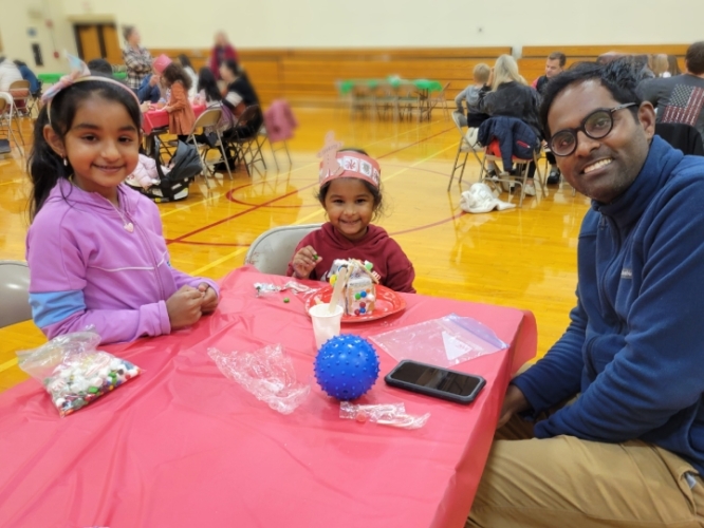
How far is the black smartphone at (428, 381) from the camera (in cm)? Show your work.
Opposite edges: (389, 371), (479, 392)
True size across the view ≈ 19.6 cm
Size in the image = sqrt((479 - 389)^2 + (392 - 371)^2) = 92 px
Focal length ≈ 520 px
Distance = focal length * true size / size in the image = 520 * 19.6 / 92 = 110.8 cm
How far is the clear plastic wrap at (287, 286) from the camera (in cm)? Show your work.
Opposite edges: (255, 290), (310, 287)
True size across the view ≈ 17.3 cm
Size in the image = sqrt((310 - 255)^2 + (290 - 287)^2) = 55 px
Distance = focal length * true size / size in the image = 520 * 17.3 / 55 = 163.6 cm
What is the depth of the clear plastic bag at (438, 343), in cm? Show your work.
Opposite edges: (370, 337), (507, 346)
True size across the view ≈ 34.6 cm
Size in the image = sqrt((507 - 370)^2 + (346 - 337)^2) = 137 px
Distance = focal length * true size / size in the image = 520 * 34.6 / 137 = 131.3 cm
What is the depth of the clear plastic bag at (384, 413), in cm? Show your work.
Opposite edges: (339, 405), (428, 419)
True size across the view ≈ 17.3 cm
Size in the image = sqrt((428 - 339)^2 + (419 - 405)^2) = 90 px
Distance = focal length * true size / size in the image = 520 * 17.3 / 90 = 100.0 cm
